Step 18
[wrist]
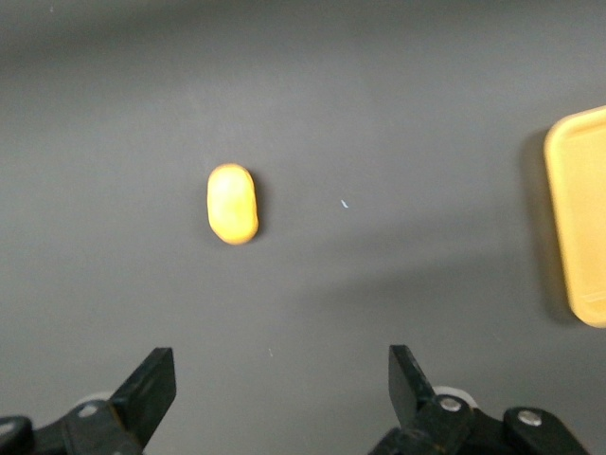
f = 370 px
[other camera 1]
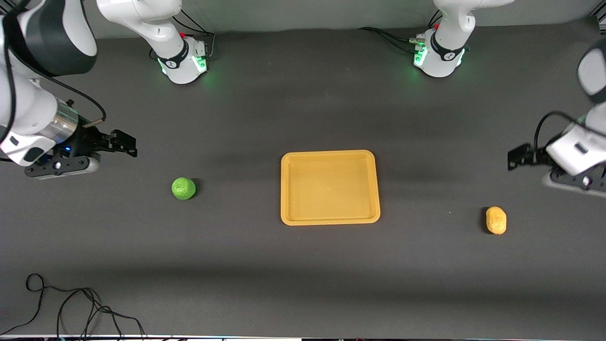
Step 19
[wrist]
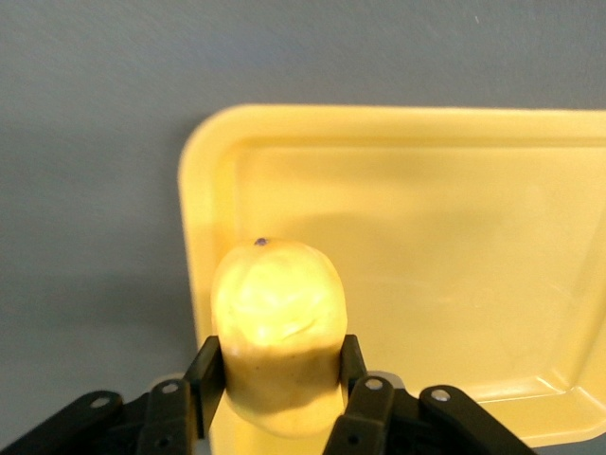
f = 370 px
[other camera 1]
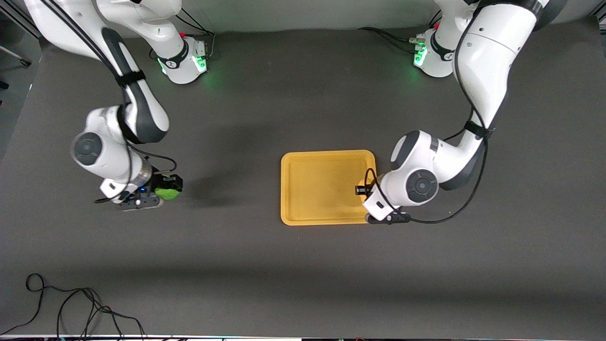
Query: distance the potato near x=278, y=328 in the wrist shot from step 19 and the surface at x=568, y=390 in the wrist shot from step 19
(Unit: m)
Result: 0.303
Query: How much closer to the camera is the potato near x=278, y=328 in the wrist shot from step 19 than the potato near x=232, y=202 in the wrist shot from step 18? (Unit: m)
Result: 0.281
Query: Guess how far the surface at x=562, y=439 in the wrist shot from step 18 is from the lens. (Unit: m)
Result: 0.089
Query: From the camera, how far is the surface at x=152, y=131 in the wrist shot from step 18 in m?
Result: 0.458
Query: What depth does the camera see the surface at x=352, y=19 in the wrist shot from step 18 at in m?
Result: 0.435
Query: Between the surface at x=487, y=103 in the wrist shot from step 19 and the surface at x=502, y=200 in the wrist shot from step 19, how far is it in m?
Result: 0.061
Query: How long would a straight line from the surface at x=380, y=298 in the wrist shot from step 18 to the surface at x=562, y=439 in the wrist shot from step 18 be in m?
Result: 0.400
